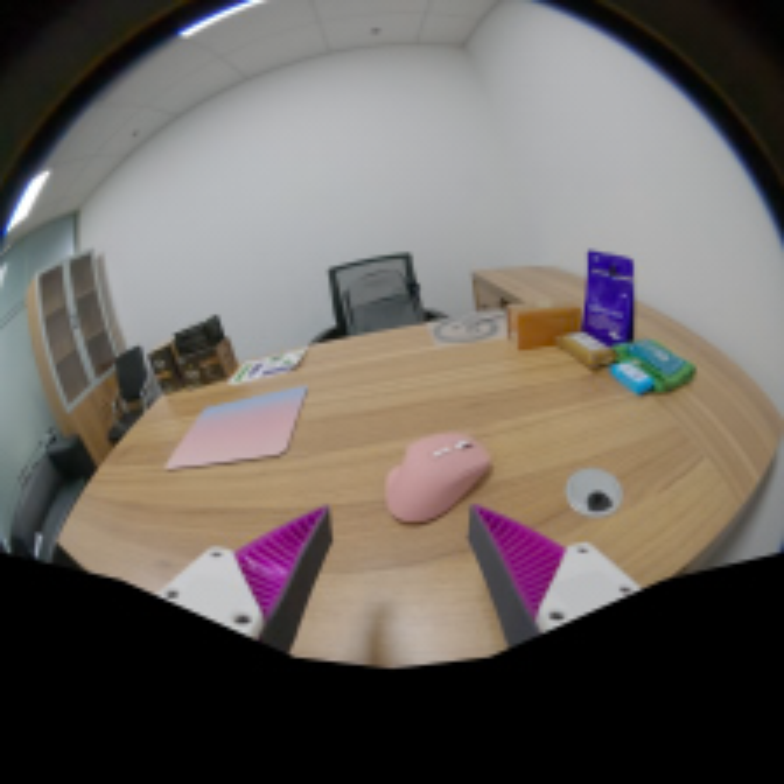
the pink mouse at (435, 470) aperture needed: 7 cm
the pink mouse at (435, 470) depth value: 29 cm
